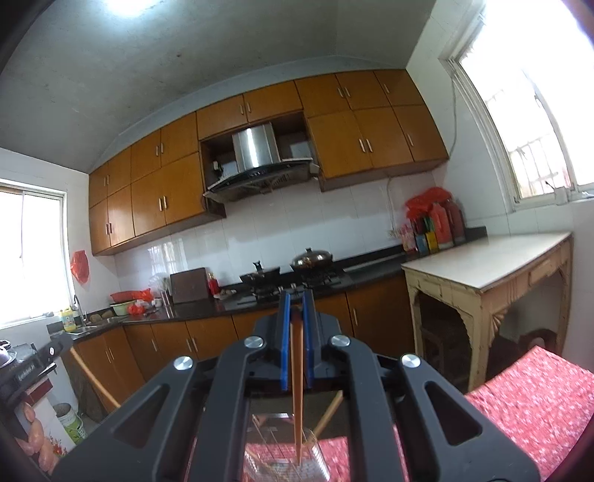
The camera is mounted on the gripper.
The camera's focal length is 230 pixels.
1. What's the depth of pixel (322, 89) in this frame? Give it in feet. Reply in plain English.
Roughly 5.0 feet.
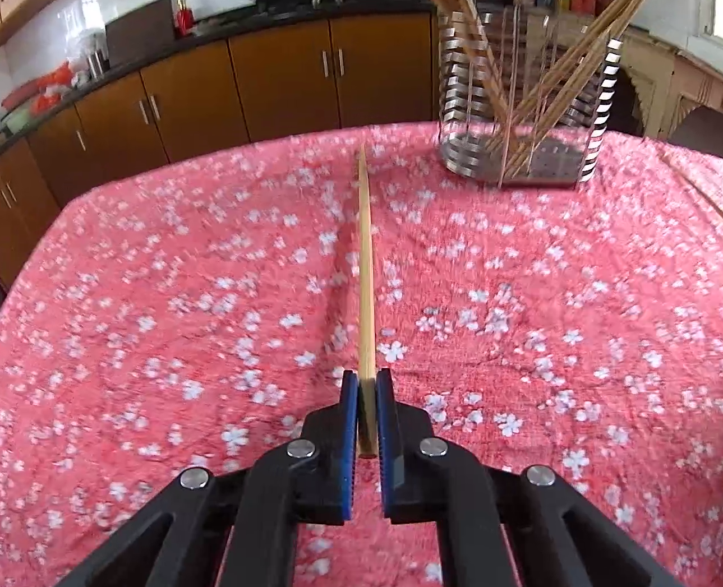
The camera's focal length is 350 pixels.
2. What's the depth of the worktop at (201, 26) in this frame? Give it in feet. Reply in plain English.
Roughly 3.6 feet.
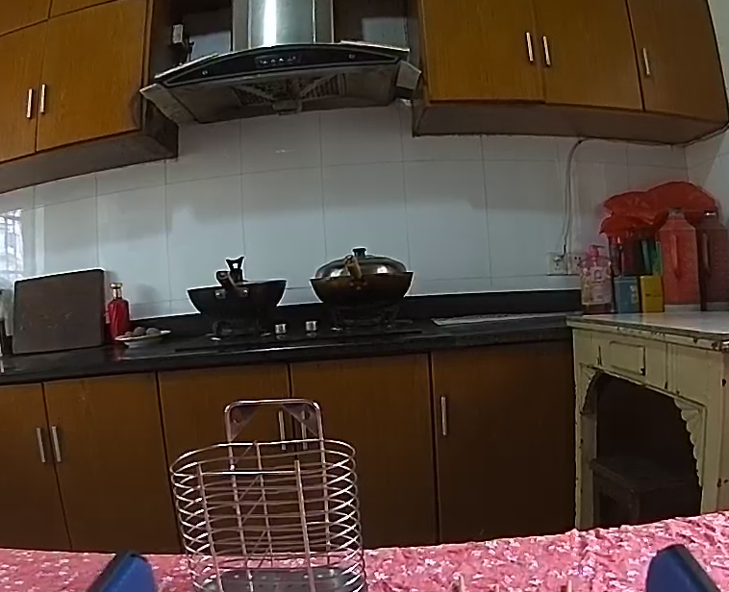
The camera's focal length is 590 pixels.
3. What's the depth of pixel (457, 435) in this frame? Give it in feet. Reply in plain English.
Roughly 4.9 feet.
